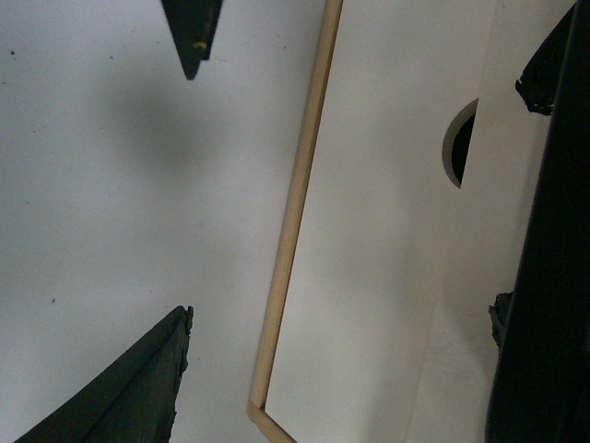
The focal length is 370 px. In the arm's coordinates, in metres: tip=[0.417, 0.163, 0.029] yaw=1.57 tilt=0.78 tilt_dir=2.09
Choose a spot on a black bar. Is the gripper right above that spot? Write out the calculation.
Black bar: at (544, 278)
Where the gripper would land: (160, 238)
Offset right in the picture ≈ 0.002 m
Offset up in the picture ≈ 0.021 m (measured parallel to the ground, though from here the point appears below the landing spot)
Picture right, in the arm's axes = (cos(yaw), sin(yaw)) = (cos(1.57), sin(1.57)) = (0.001, 1.000)
Picture up, in the arm's axes = (-sin(yaw), cos(yaw)) = (-1.000, 0.001)
Move = offset right · picture right + offset up · picture up = 0.002 · (0.001, 1.000) + 0.021 · (-1.000, 0.001) = (-0.021, 0.002) m
Target = tip + move = (0.417, 0.163) + (-0.021, 0.002) = (0.396, 0.165) m
Distance to move = √((-0.021)² + 0.002²) = 0.021 m
Lined up (within 0.02 m)? 0.021 ≥ 0.02, so no
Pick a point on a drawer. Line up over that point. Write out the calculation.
Drawer: at (373, 232)
Where the gripper would land: (160, 238)
Offset right in the picture ≈ 0.071 m
Offset up in the picture ≈ 0.008 m
Picture right, in the arm's axes = (cos(yaw), sin(yaw)) = (cos(1.57), sin(1.57)) = (0.001, 1.000)
Picture up, in the arm's axes = (-sin(yaw), cos(yaw)) = (-1.000, 0.001)
Move = offset right · picture right + offset up · picture up = 0.071 · (0.001, 1.000) + 0.008 · (-1.000, 0.001) = (-0.008, 0.071) m
Target = tip + move = (0.417, 0.163) + (-0.008, 0.071) = (0.409, 0.234) m
Distance to move = √((-0.008)² + 0.071²) = 0.071 m
Lined up already (within 0.02 m)? 0.071 ≥ 0.02, so no
